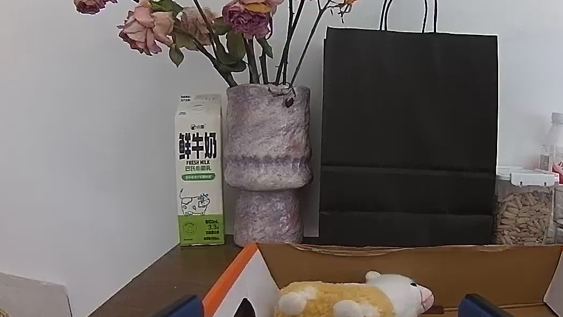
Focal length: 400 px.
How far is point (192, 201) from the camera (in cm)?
58.9
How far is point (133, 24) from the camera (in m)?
0.415
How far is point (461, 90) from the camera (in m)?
0.533
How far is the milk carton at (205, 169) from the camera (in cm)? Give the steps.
True size ≈ 7.2 cm
Opposite edges: (175, 169), (222, 169)
Size in pixels = 222 − 175 = 47 px
Depth = focal length × true size / size in pixels = 400 × 7.2 / 47 = 61.3 cm
